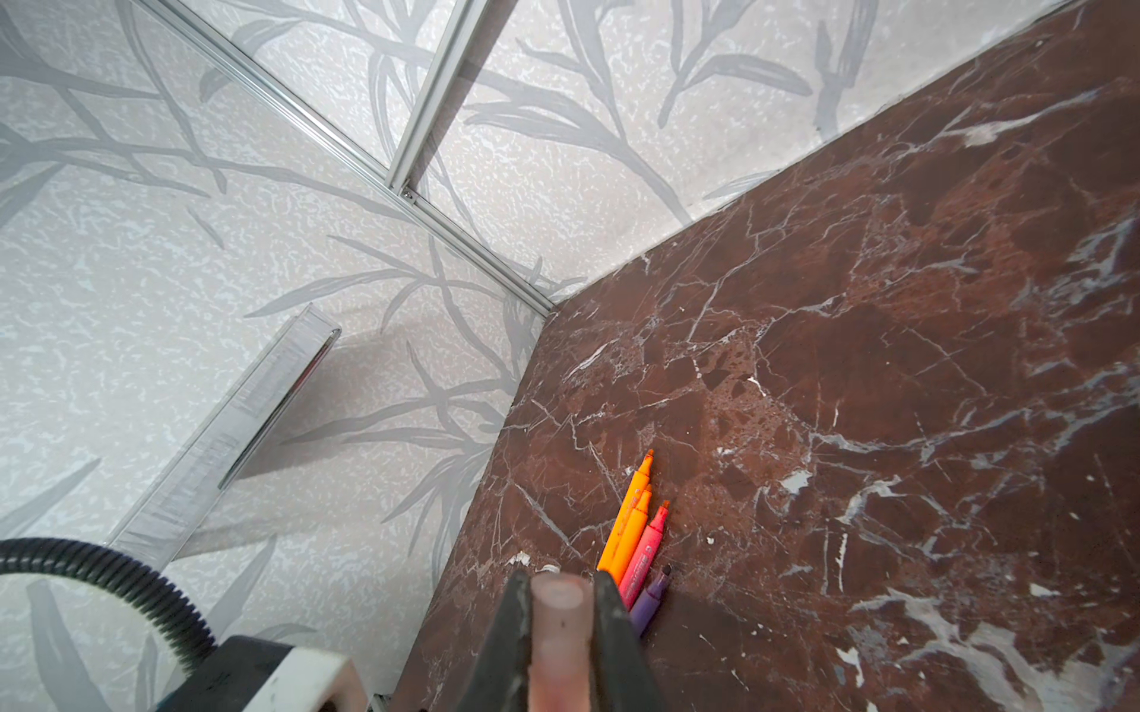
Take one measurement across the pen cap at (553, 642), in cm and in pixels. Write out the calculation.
Actual size ≈ 1.0 cm
Opposite edges: (532, 642), (589, 643)
Size in the image = √((589 - 532)² + (643 - 642)²) = 57 px
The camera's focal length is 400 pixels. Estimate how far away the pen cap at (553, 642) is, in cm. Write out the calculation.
Depth = focal length × actual size / size in the image = 400 × 1.0 / 57 = 7.0 cm
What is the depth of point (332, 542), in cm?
63.8
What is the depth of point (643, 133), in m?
0.555
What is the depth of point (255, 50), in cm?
66.4
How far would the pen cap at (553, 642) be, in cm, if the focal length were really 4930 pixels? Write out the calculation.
Depth = focal length × actual size / size in the image = 4930 × 1.0 / 57 = 86.5 cm
